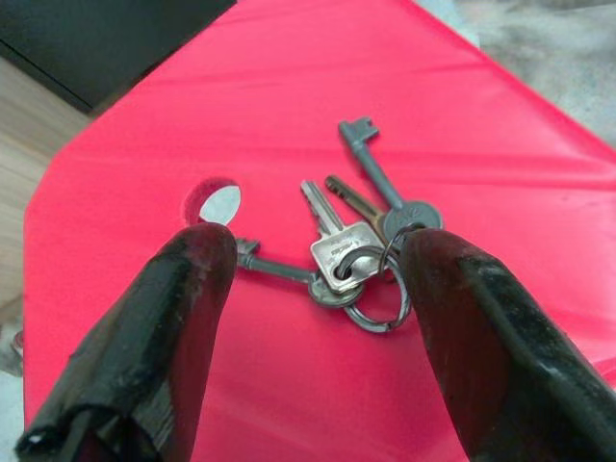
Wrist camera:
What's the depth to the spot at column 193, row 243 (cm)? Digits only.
8.2

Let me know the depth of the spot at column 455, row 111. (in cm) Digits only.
15.6

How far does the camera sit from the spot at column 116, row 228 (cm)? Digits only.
21.3

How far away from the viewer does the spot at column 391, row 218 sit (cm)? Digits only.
13.7

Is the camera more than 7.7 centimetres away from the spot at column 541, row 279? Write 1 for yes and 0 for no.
1

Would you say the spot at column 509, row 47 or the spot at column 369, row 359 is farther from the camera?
spot at column 509, row 47

